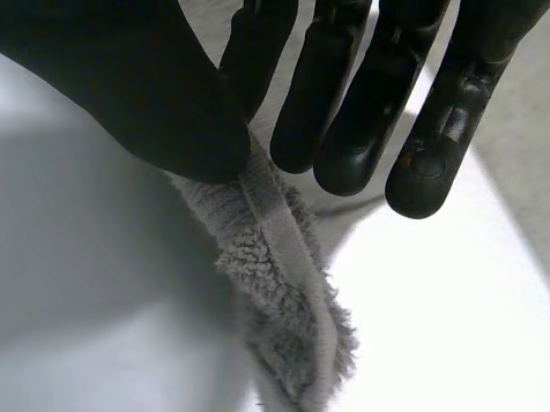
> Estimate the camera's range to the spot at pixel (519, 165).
Approximately 0.566 m
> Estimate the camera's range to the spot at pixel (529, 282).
Approximately 0.513 m
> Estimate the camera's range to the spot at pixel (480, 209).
Approximately 0.509 m
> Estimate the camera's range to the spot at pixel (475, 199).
Approximately 0.517 m
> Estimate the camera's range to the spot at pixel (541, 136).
Approximately 0.545 m
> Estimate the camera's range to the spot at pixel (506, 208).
Approximately 0.587 m
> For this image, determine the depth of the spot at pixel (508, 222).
Approximately 0.554 m
